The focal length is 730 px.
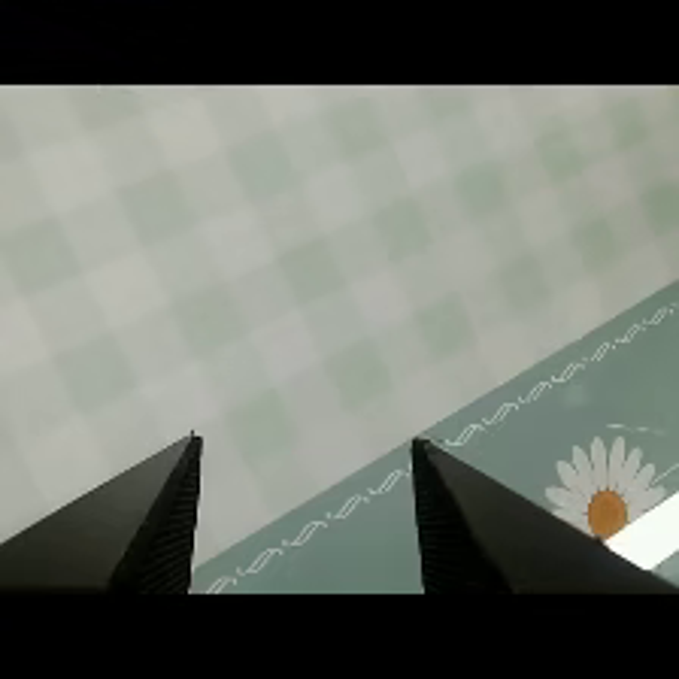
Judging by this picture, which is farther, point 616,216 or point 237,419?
point 616,216

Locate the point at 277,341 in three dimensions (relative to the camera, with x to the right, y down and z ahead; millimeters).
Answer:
(-26, -7, 486)

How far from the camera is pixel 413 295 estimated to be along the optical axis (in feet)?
1.716

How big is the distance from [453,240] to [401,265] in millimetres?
47

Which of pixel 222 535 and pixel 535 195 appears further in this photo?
pixel 535 195

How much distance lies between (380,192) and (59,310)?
234 millimetres

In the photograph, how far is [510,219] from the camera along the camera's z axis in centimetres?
55.5

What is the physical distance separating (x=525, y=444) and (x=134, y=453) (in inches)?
11.22

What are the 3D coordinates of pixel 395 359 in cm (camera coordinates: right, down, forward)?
(5.6, 0.6, 51.4)

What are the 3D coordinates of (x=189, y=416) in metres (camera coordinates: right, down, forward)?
(-0.080, 0.042, 0.462)

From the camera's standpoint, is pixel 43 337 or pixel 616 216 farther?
pixel 616 216

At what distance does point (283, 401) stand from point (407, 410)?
92mm

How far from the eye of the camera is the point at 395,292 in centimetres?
51.8

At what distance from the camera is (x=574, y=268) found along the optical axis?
0.572m

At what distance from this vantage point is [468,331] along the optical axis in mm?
536

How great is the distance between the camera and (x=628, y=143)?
600mm

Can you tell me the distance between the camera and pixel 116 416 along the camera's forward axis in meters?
0.447

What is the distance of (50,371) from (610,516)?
0.424 meters

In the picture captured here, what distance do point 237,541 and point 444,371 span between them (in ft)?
0.617

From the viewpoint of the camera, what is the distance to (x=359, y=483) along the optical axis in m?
0.497

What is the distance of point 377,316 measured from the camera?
0.512 metres
